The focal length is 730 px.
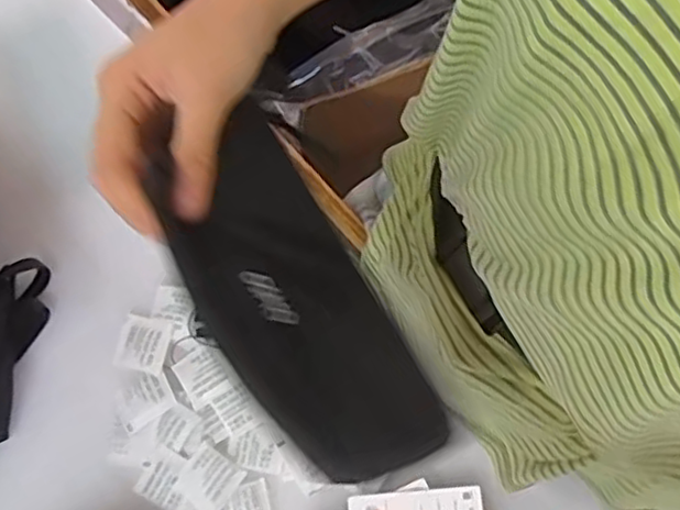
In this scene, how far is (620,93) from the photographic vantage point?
0.753 feet

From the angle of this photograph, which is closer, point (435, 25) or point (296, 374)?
point (296, 374)

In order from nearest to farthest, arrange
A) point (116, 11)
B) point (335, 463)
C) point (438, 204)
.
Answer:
point (335, 463) < point (438, 204) < point (116, 11)

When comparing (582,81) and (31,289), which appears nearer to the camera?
(582,81)

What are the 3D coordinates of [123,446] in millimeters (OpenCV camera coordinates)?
(-156, 139, 530)

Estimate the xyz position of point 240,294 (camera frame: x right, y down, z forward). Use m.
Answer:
(-0.046, 0.018, 0.342)

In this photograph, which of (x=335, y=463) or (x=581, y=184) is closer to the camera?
(x=581, y=184)

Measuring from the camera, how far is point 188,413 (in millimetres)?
528

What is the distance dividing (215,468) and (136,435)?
0.203ft

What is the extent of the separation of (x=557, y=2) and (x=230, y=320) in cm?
19.5

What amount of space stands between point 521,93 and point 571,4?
0.180ft

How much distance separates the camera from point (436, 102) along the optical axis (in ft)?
1.176

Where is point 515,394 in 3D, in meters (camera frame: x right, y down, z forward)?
(0.094, 0.075, 0.393)

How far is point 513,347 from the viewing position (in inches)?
15.02

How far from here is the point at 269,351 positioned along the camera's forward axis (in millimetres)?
339

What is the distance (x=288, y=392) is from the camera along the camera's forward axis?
335 millimetres

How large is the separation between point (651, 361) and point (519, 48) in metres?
0.121

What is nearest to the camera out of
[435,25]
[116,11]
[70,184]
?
[70,184]

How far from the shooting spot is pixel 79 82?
0.624m

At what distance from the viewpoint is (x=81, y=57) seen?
24.92 inches

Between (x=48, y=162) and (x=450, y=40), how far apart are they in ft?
1.330

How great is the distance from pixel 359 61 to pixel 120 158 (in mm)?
620

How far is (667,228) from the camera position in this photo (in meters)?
0.227
